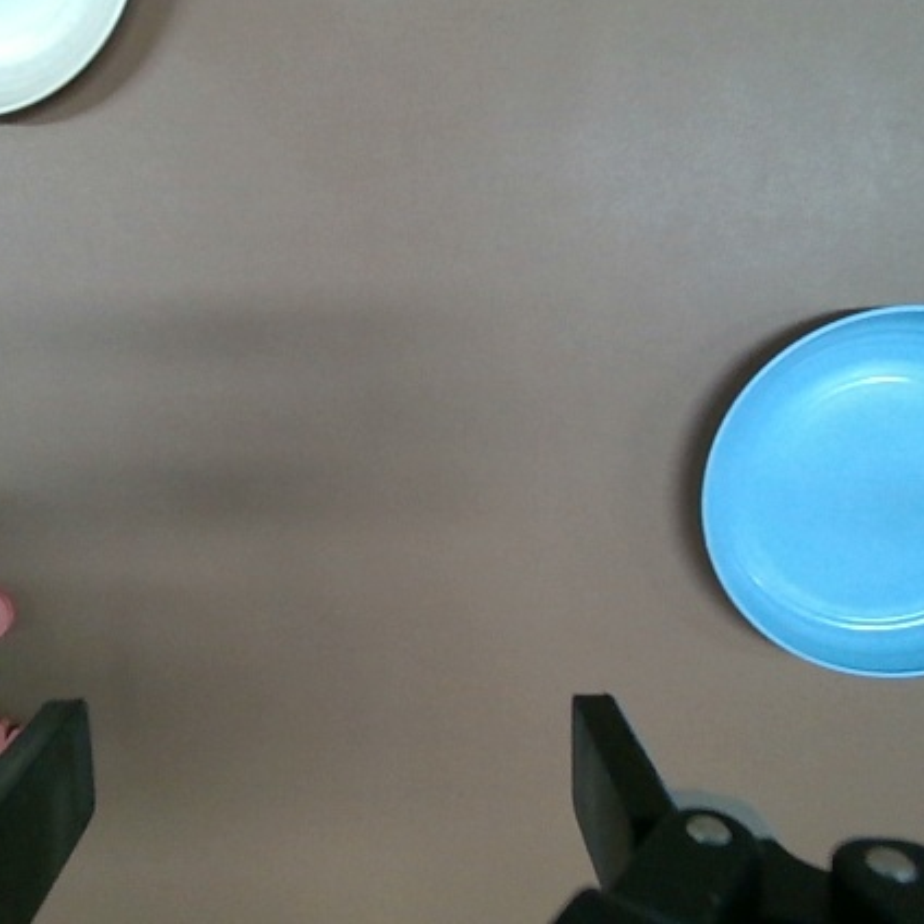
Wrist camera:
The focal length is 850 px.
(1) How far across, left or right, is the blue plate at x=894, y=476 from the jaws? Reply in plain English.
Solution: To be in line with the blue plate at x=894, y=476, the fingertips should slide 28 centimeters to the right.
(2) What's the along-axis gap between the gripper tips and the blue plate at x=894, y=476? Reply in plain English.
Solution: In the pointing direction, the distance still to close between the jaws and the blue plate at x=894, y=476 is 28 centimeters.
